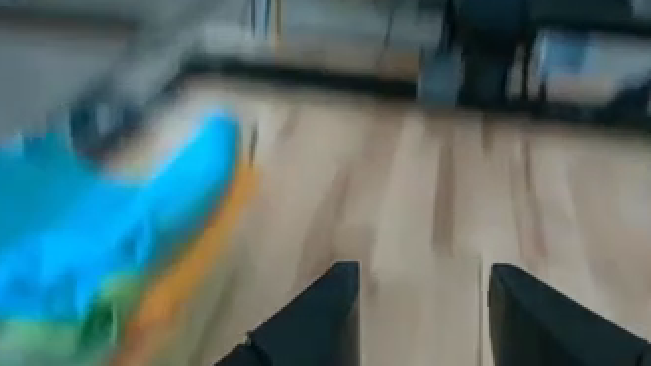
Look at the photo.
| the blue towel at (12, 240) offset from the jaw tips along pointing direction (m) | 0.255 |
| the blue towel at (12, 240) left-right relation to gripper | left |
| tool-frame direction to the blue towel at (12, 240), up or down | down |
